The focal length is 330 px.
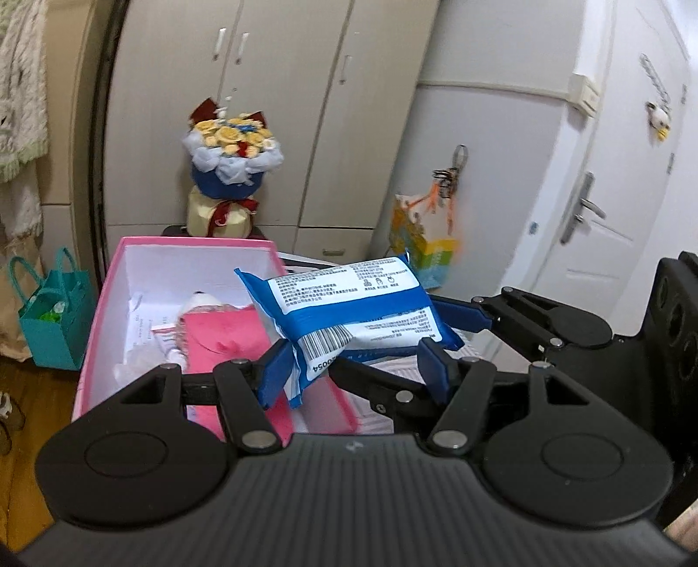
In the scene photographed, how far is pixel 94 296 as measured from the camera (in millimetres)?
954

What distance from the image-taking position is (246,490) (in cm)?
4.5

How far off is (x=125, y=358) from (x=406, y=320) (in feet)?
1.088

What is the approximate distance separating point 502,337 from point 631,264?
1.472m

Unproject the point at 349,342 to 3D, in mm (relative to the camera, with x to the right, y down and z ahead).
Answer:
(-1, 35, 154)

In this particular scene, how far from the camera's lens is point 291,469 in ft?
0.169

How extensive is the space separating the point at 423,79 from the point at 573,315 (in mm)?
1254

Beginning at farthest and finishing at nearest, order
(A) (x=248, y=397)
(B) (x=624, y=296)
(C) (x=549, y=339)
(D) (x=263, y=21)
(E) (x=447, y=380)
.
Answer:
(B) (x=624, y=296)
(D) (x=263, y=21)
(C) (x=549, y=339)
(E) (x=447, y=380)
(A) (x=248, y=397)

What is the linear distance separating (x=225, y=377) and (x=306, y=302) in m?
0.076

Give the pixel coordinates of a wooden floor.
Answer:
[31,458]

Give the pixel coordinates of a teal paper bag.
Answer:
(55, 319)

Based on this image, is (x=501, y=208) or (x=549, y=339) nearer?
(x=549, y=339)

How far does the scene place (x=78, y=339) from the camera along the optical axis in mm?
718

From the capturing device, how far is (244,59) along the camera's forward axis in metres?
0.800

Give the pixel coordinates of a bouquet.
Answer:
[231, 148]

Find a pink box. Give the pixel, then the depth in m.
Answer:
(98, 332), 0.218 m

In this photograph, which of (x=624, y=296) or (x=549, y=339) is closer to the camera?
(x=549, y=339)

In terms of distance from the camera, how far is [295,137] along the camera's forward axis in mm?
1017

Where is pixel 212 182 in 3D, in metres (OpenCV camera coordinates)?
(-0.342, -0.213, 0.731)

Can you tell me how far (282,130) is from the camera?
38.75 inches

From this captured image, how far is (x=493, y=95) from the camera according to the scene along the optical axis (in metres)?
0.814
